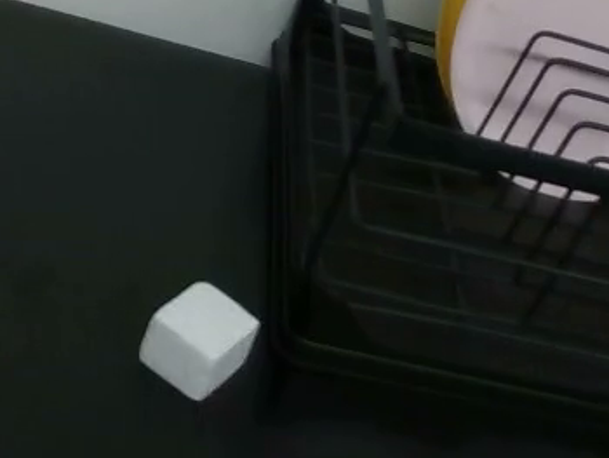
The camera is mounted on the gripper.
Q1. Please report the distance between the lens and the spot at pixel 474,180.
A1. Roughly 63.7 centimeters.

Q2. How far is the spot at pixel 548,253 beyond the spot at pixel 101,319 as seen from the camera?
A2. Just about 12.8 centimeters.

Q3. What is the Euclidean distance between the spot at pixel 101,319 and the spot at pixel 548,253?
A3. Approximately 26.7 centimeters.

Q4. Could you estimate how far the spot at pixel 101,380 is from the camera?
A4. It's 44.6 centimeters away.

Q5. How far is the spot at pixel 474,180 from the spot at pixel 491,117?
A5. My estimate is 4.3 centimeters.

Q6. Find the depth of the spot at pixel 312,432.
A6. It's about 45.6 centimeters away.

